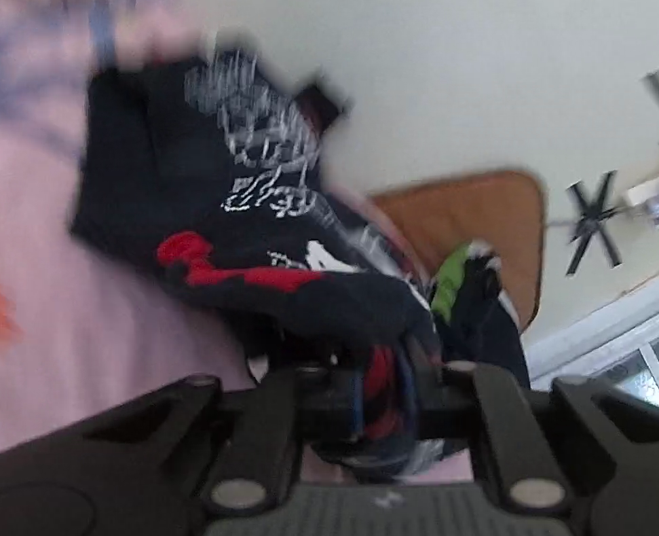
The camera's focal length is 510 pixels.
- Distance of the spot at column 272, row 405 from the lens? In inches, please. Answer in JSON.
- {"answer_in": 3.4}
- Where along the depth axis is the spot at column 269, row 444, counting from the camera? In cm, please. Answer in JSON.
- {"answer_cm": 7.4}
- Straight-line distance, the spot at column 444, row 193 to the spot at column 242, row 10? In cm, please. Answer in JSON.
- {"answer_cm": 32.5}
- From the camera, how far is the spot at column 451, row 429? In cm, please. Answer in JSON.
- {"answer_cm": 9.6}
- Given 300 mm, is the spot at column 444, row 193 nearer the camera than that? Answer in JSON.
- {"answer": false}
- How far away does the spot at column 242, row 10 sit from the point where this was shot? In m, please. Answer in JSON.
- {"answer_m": 0.428}
